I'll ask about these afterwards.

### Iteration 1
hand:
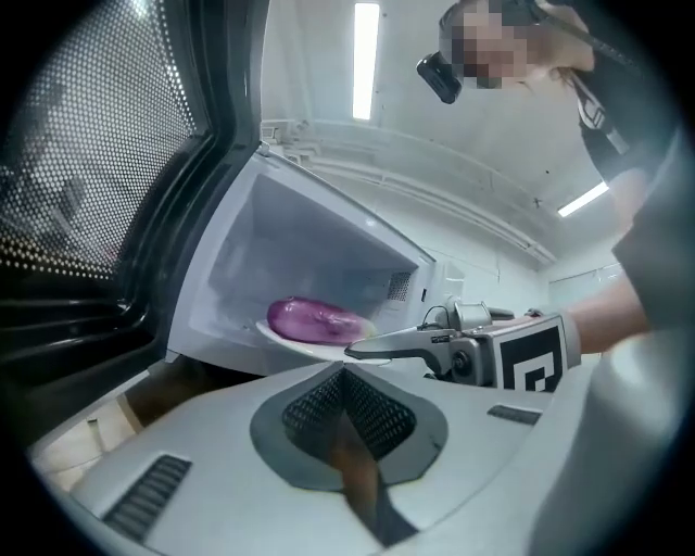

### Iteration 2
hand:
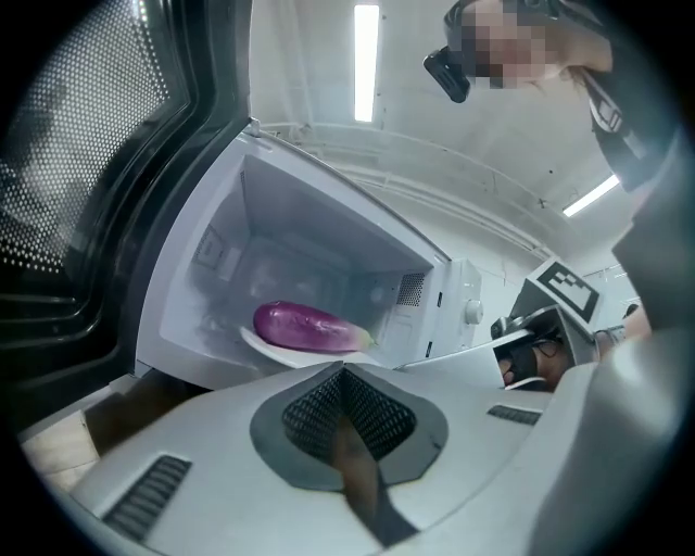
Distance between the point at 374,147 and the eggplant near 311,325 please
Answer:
about 279.6 cm
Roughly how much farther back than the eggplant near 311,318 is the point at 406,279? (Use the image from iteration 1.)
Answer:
about 11.2 cm
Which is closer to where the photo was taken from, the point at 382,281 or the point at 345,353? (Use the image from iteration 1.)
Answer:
the point at 345,353
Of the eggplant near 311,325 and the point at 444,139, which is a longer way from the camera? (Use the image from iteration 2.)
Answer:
the point at 444,139
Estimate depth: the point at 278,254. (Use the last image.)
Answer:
about 36.8 cm
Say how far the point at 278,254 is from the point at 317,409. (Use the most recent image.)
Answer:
about 35.3 cm
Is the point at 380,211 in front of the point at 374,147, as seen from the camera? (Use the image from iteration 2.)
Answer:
yes
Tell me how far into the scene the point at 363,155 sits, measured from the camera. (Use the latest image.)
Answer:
about 224.3 cm
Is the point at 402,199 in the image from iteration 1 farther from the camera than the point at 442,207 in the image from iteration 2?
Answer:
yes
